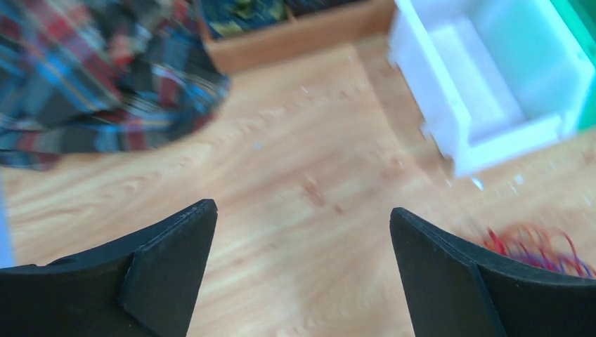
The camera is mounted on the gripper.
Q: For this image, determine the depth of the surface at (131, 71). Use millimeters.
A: The surface at (131, 71) sits about 332 mm away.
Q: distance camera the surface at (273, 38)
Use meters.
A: 0.308 m from the camera.
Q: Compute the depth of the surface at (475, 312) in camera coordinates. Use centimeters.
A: It's about 7.4 cm away.
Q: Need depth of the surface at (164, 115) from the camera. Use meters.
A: Approximately 0.315 m.
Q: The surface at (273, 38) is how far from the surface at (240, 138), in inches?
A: Best guess: 4.3 in.
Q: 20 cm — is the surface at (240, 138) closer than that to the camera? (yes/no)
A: no
